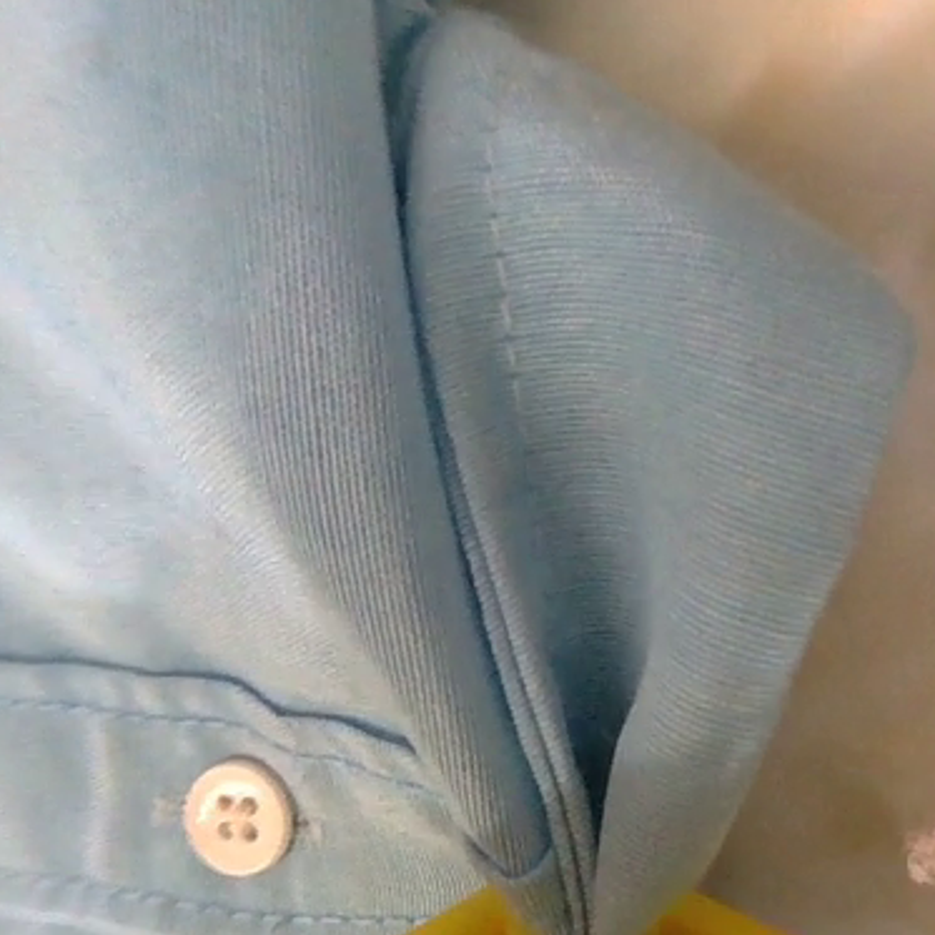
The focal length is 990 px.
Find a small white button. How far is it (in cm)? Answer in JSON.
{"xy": [241, 810], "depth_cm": 13.3}
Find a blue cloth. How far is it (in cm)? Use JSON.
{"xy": [279, 377], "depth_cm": 8.6}
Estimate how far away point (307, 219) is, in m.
0.086
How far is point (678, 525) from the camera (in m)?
0.084
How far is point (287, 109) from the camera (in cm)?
8.6
